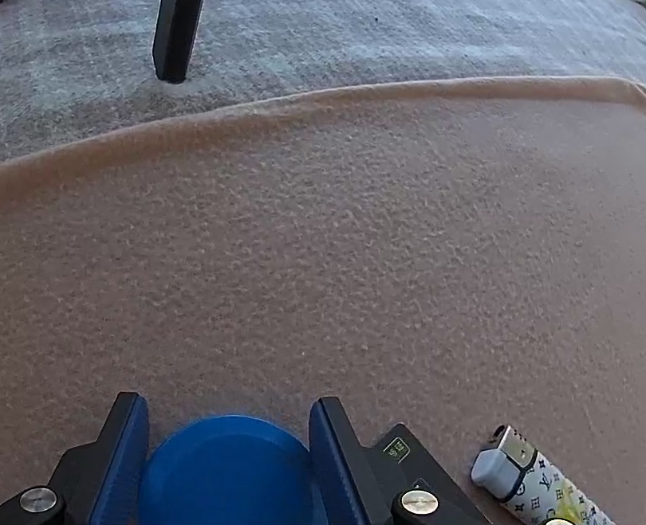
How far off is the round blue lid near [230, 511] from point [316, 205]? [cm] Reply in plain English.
Straight line: 10.6 centimetres.

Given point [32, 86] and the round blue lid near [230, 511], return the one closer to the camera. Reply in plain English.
The round blue lid near [230, 511].

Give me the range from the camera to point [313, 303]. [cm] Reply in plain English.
Its depth is about 15.4 centimetres.

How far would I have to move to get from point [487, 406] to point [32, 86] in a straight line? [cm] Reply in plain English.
Roughly 20.7 centimetres in a straight line.

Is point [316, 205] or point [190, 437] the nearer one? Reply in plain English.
Point [190, 437] is nearer the lens.

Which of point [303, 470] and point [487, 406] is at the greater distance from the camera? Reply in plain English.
Point [487, 406] is farther.

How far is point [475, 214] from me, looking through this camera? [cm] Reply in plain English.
19.9 centimetres or so.

